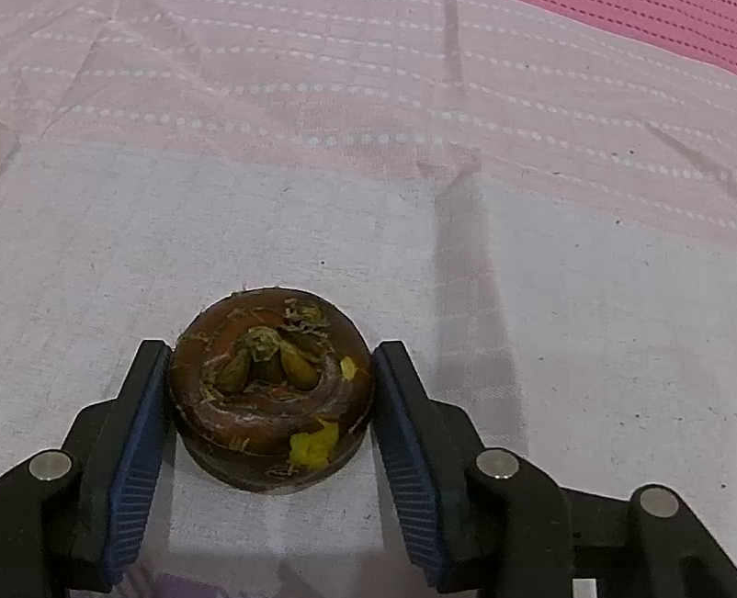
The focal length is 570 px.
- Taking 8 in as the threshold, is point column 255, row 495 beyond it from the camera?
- No
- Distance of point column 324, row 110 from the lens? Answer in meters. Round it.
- 0.18 m
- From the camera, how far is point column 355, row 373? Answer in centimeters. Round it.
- 11 cm
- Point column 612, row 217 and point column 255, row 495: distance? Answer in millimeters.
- 131 mm
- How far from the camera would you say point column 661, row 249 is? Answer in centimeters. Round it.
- 16 cm
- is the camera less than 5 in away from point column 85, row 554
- Yes
